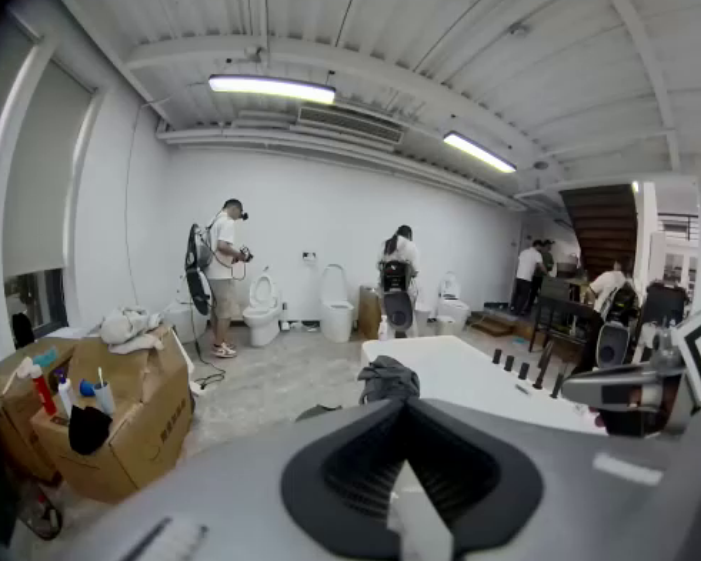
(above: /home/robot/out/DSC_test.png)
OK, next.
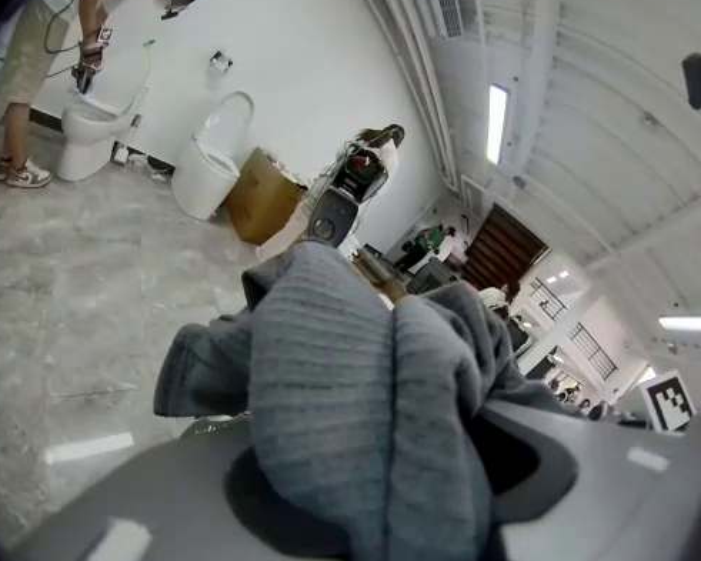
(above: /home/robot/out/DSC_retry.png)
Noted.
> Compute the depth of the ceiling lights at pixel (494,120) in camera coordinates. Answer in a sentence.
The camera sees the ceiling lights at pixel (494,120) at a depth of 1.61 meters.
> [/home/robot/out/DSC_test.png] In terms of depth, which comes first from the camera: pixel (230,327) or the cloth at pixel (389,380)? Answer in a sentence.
Between pixel (230,327) and the cloth at pixel (389,380), the lens is nearest to the cloth at pixel (389,380).
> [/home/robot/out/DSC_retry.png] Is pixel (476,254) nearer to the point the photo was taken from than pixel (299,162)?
no
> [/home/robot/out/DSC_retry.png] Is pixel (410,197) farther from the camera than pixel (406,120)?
yes
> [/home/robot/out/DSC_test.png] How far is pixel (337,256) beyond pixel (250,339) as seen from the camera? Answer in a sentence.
Compared with pixel (250,339), pixel (337,256) is farther from the lens by 0.75 meters.
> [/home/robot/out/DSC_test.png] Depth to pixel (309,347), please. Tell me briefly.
The camera sees pixel (309,347) at a depth of 2.48 meters.
